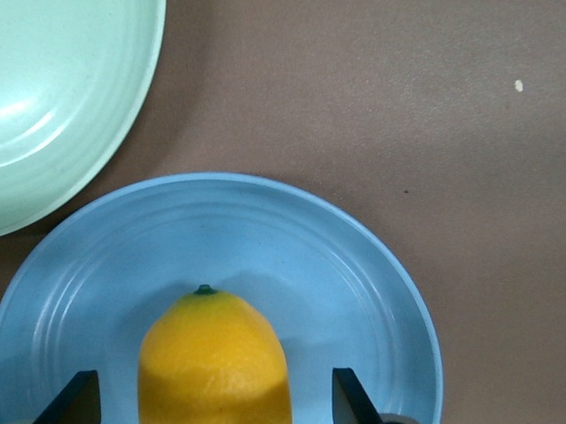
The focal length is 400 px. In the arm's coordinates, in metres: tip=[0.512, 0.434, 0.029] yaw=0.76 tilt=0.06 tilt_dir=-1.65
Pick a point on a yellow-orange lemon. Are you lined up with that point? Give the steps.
Yellow-orange lemon: pixel (214, 378)
Where the gripper would land: (216, 376)
Gap right in the picture ≈ 0.003 m
Gap up in the picture ≈ 0.013 m
Picture right, in the arm's axes = (cos(yaw), sin(yaw)) = (cos(0.76), sin(0.76)) = (0.725, 0.689)
Picture up, in the arm's axes = (-sin(yaw), cos(yaw)) = (-0.689, 0.725)
Move = gap right × picture right + gap up × picture up = 0.003 × (0.725, 0.689) + 0.013 × (-0.689, 0.725) = (-0.007, 0.011) m
Goal = tip + move = (0.512, 0.434) + (-0.007, 0.011) = (0.505, 0.445) m
Distance to move = √((-0.007)² + 0.011²) = 0.013 m
Lined up (within 0.02 m)? 0.013 < 0.02, so yes
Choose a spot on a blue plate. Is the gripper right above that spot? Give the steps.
Blue plate: pixel (352, 293)
Where the gripper would land: (216, 376)
Gap right in the picture ≈ 0.059 m
Gap up in the picture ≈ 0.031 m
Picture right, in the arm's axes = (cos(yaw), sin(yaw)) = (cos(0.76), sin(0.76)) = (0.725, 0.689)
Picture up, in the arm's axes = (-sin(yaw), cos(yaw)) = (-0.689, 0.725)
Move = gap right × picture right + gap up × picture up = 0.059 × (0.725, 0.689) + 0.031 × (-0.689, 0.725) = (0.021, 0.063) m
Goal = tip + move = (0.512, 0.434) + (0.021, 0.063) = (0.533, 0.497) m
Distance to move = √(0.021² + 0.063²) = 0.066 m
Lined up (within 0.02 m)? 0.066 ≥ 0.02, so no
